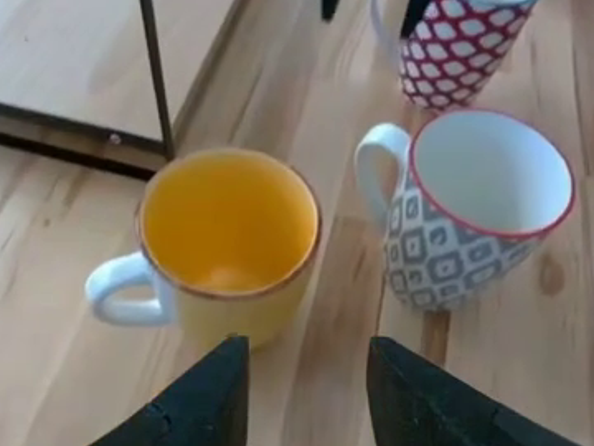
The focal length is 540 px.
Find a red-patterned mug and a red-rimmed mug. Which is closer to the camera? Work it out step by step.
Red-patterned mug: pixel (449, 56), depth ≈ 38.4 cm
Red-rimmed mug: pixel (459, 240), depth ≈ 26.3 cm
Depths: 26.3 < 38.4
Closer: red-rimmed mug
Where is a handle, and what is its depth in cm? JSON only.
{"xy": [122, 273], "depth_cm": 25.1}
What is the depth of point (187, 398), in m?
0.076
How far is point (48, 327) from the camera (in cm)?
32.5
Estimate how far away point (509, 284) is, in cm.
35.8
